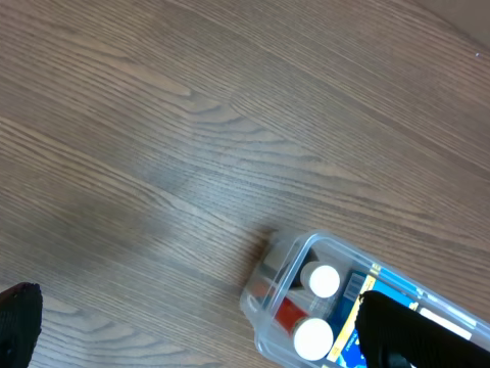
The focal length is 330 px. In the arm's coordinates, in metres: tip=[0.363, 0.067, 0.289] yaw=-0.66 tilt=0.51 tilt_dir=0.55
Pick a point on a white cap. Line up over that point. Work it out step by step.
White cap: pixel (325, 277)
Where the gripper would land: (148, 217)
Offset right in the image ≈ 0.153 m
Offset up in the image ≈ -0.046 m
Image right, in the arm's axes = (cos(yaw), sin(yaw)) = (cos(-0.66), sin(-0.66)) = (0.790, -0.613)
Image up, in the arm's axes = (-sin(yaw), cos(yaw)) = (0.613, 0.790)
Move = offset right · image right + offset up · image up = 0.153 · (0.790, -0.613) + (-0.046) · (0.613, 0.790) = (0.093, -0.130) m
New position = tip + move = (0.363, 0.067) + (0.093, -0.130) = (0.456, -0.063) m
Distance to move = √(0.093² + (-0.130)²) = 0.160 m
Lined up to begin with (within 0.02 m)? 0.160 ≥ 0.02, so no
